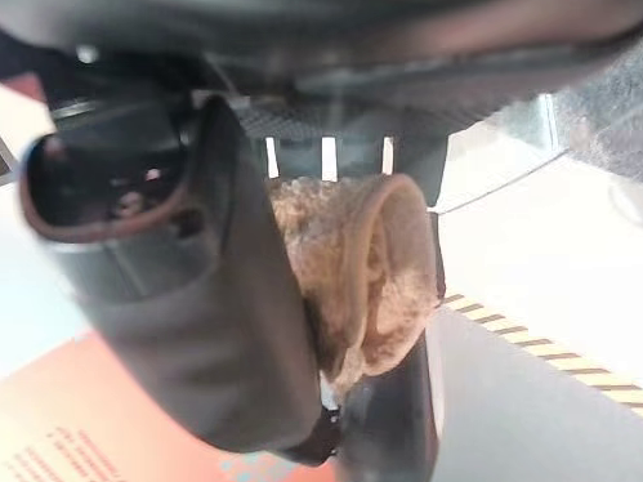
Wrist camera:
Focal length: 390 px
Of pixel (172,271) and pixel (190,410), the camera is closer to pixel (172,271).
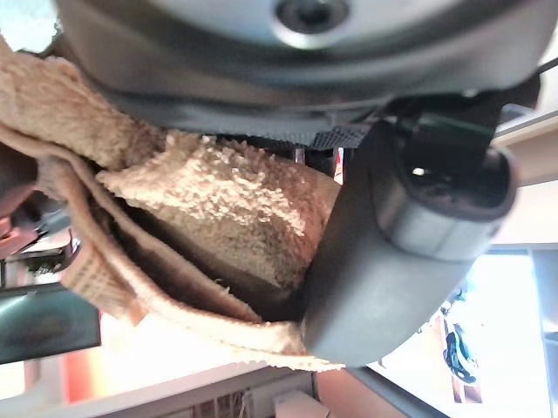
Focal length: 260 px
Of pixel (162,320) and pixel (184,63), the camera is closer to pixel (184,63).
